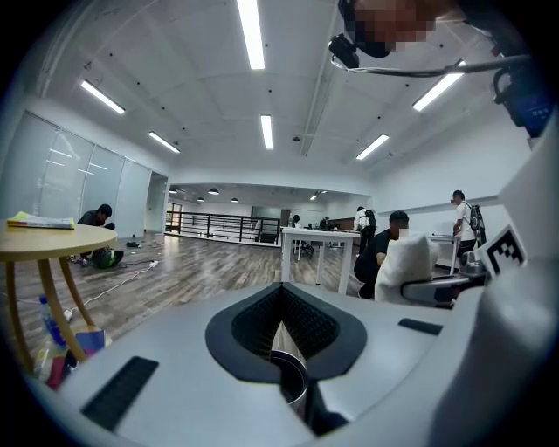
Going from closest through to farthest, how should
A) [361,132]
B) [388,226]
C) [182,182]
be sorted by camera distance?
[361,132]
[388,226]
[182,182]

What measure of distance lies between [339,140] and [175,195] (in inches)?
255.90

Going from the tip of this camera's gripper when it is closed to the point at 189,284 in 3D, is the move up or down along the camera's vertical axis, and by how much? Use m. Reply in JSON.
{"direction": "down", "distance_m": 0.694}

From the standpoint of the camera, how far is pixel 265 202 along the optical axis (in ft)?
17.194

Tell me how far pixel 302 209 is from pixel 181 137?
209.53 inches

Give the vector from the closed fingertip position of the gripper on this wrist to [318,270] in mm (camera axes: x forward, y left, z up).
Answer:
(1579, -515, -629)

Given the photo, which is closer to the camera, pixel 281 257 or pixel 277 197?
pixel 281 257

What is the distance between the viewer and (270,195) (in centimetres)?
524.9

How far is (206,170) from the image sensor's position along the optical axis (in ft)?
14.554

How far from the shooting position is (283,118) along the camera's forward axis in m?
2.968

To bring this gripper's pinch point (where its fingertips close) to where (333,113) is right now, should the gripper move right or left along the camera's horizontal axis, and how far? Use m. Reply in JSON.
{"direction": "right", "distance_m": 1.256}

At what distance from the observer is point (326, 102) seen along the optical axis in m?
2.155

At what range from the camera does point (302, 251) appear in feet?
12.946

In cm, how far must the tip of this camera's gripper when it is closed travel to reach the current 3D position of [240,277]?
186.3

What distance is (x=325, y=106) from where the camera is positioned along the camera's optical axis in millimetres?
2258

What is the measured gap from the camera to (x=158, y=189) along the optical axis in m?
4.006

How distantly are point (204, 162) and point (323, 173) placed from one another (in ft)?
14.634

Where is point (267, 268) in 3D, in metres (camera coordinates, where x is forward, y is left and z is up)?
(2.225, 0.211, -0.850)

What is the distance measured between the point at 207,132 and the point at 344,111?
407.7 centimetres

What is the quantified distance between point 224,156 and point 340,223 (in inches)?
213.03

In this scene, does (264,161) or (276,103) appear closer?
(276,103)

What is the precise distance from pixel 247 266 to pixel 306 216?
361.9 centimetres

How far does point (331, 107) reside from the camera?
7.657 ft

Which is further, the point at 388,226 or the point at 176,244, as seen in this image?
the point at 388,226

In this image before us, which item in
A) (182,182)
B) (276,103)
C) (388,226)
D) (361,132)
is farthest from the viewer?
(182,182)

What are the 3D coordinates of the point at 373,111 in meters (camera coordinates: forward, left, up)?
(2.079, -2.102, 2.450)

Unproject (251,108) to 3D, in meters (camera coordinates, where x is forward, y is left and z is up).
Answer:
(2.709, 0.700, 2.812)
